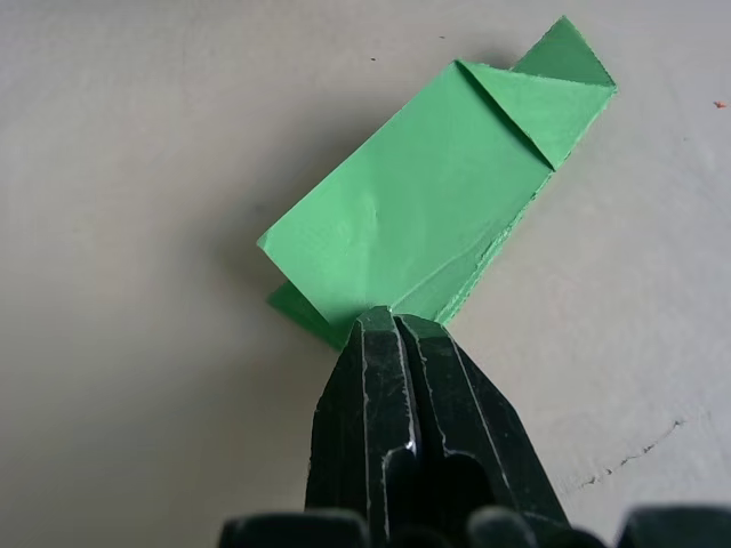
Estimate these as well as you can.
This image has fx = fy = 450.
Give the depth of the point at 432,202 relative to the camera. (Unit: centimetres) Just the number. 11.7
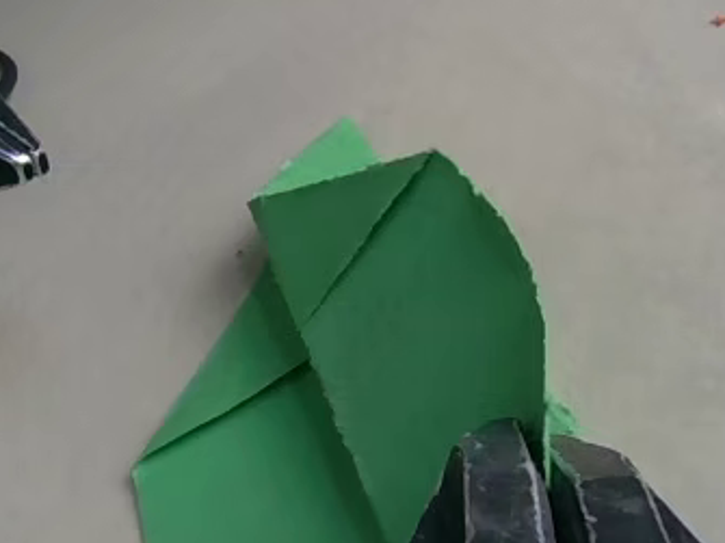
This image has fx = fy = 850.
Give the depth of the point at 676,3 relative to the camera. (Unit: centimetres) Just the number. 19.7
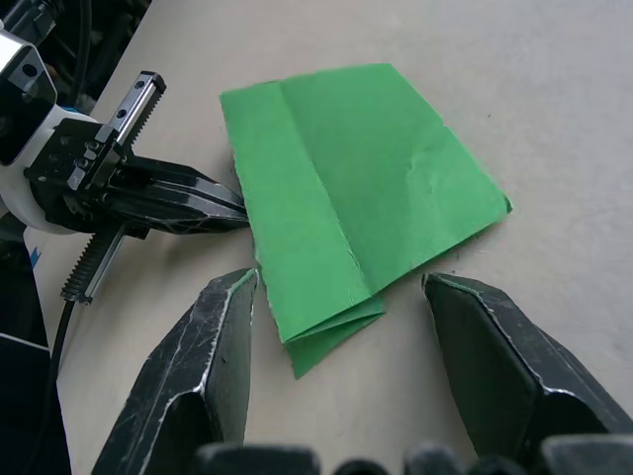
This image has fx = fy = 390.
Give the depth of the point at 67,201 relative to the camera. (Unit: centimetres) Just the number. 17.2
